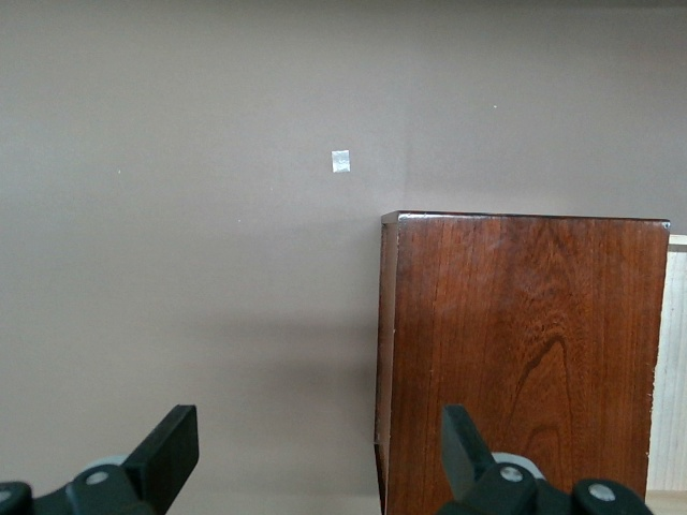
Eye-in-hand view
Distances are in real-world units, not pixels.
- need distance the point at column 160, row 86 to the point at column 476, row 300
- roughly 506mm
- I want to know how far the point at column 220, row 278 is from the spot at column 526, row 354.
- roughly 410mm
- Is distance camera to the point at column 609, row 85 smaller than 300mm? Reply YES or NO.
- NO
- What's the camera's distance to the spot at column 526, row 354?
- roughly 394mm
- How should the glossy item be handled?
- Grip it gently and avoid scraping its polished surface or chipping its edges.
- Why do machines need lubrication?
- Lubrication reduces friction and wear between moving parts.
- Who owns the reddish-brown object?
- Can't tell from the photo.
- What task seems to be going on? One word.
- Reaching
